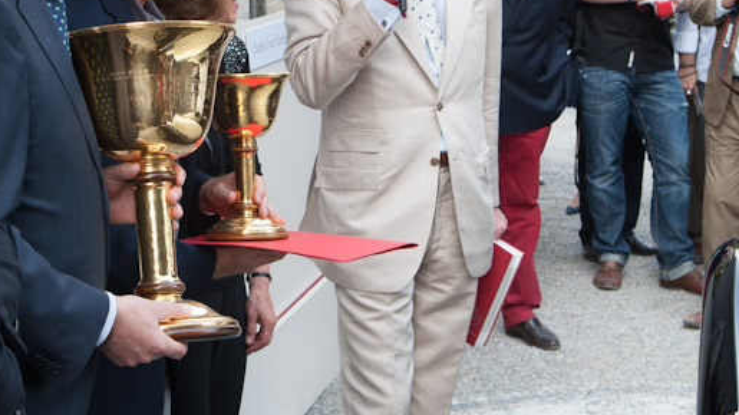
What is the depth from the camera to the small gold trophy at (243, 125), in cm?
345.7
